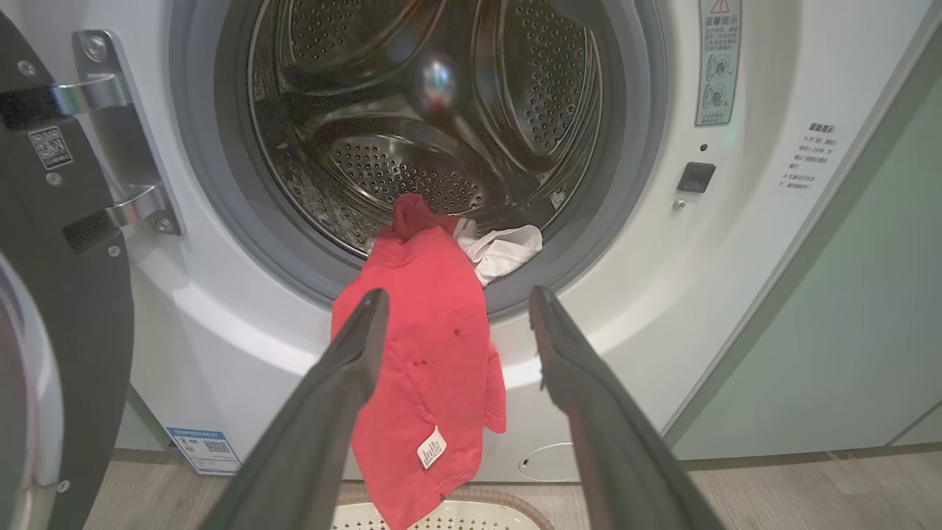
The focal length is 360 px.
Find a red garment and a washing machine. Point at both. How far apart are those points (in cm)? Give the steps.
Red garment: pixel (439, 385), depth ≈ 34.0 cm
Washing machine: pixel (649, 126), depth ≈ 24.4 cm
Difference in the image plane ≈ 25.8 cm
Depth difference = 34.0 - 24.4 = 9.6 cm
Straight-line distance = √(difference in the image plane² + depth difference²) = √(25.8² + 9.6²) = 27.5 cm
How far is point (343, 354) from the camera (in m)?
0.084
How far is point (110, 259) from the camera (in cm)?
23.2
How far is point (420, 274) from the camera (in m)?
0.336
